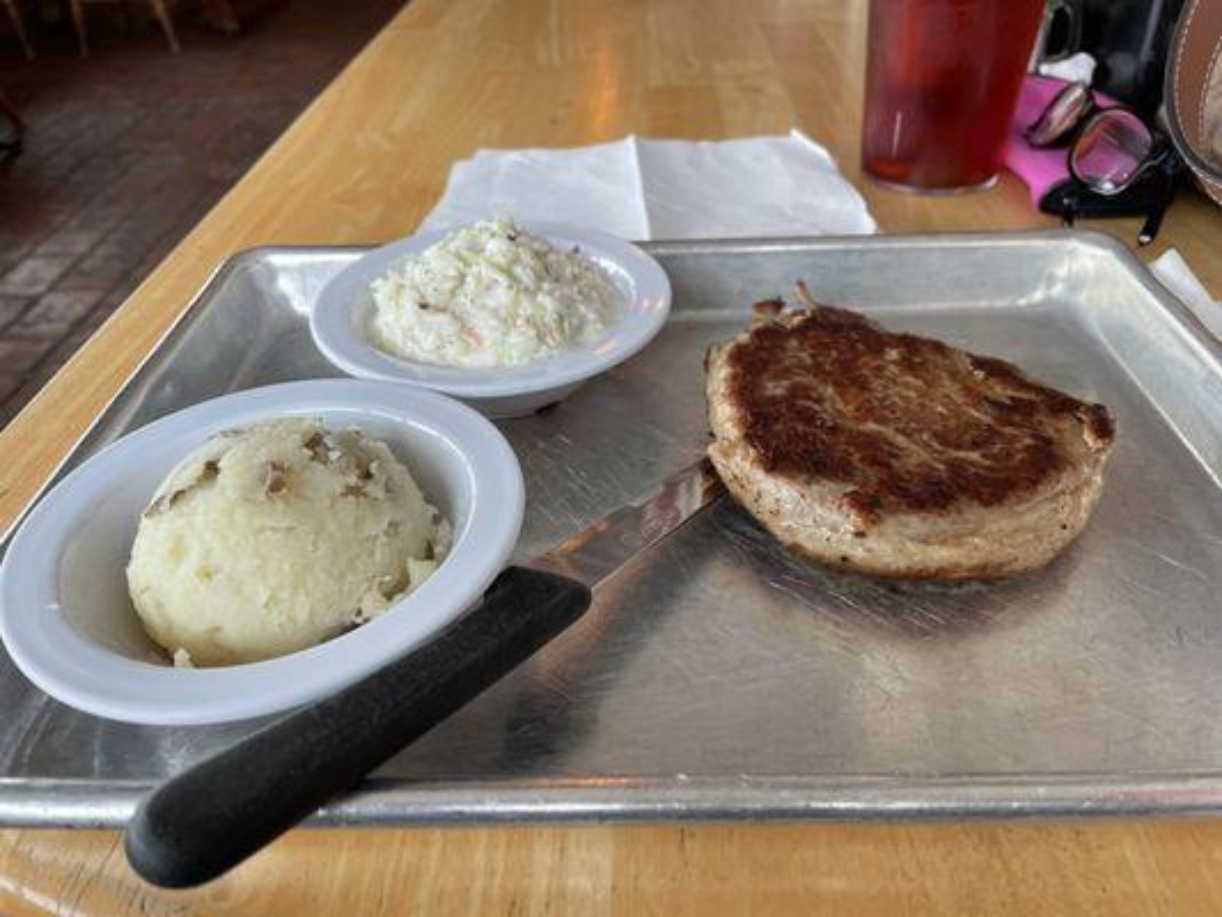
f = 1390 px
Operator: I wonder if the white paper napkin at pixel (661, 191) is further away from the camera than the spot at pixel (636, 551). Reply YES or NO.
Robot: YES.
Operator: Give me the depth of the seared meat.
Robot: From where the picture was taken, the seared meat is about 449 mm away.
Operator: What depth does the camera see the white ceramic bowl at pixel (494, 383) at?
Robot: Measured from the camera, the white ceramic bowl at pixel (494, 383) is 497 mm away.
